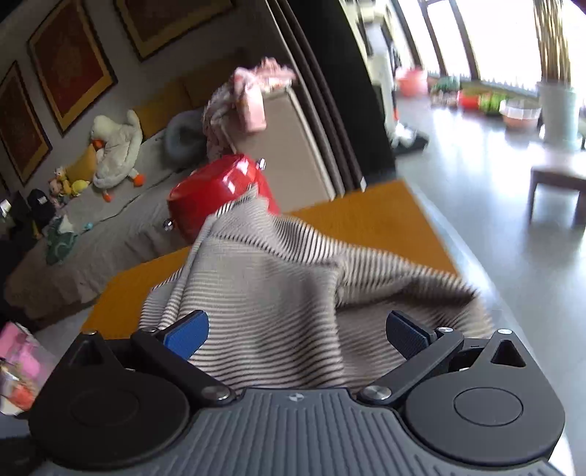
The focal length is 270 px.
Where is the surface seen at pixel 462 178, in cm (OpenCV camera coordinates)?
(85.6, -35.8, 119.5)

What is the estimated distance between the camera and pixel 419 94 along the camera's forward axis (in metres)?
2.697

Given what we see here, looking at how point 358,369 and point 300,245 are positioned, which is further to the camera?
point 300,245

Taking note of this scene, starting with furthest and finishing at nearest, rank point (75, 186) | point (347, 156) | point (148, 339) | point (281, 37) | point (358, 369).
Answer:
point (75, 186), point (347, 156), point (281, 37), point (358, 369), point (148, 339)

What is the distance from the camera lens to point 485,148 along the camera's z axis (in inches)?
52.29

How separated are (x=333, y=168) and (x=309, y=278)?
0.897 m

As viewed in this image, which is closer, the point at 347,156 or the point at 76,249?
the point at 347,156

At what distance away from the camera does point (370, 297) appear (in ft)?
0.564

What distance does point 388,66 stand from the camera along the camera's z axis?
1.325 metres

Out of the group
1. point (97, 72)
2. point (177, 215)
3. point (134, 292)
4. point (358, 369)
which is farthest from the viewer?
point (97, 72)

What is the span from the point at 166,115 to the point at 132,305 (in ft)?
4.855

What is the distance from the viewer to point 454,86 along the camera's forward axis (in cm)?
215.9

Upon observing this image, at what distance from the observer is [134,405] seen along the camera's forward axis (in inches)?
1.78

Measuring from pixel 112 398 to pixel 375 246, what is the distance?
224 millimetres

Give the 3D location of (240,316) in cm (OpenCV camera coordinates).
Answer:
(-3.7, 4.5, 17.5)

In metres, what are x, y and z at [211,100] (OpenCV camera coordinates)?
(-0.282, -0.492, 0.784)

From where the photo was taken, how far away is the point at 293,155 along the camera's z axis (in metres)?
0.811

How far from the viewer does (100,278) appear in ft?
3.615

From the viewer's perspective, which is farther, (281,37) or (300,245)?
(281,37)

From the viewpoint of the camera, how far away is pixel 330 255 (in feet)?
0.620

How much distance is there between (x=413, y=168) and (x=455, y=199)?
0.410 metres

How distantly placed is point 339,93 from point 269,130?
0.559m

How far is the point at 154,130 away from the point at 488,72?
9.319ft
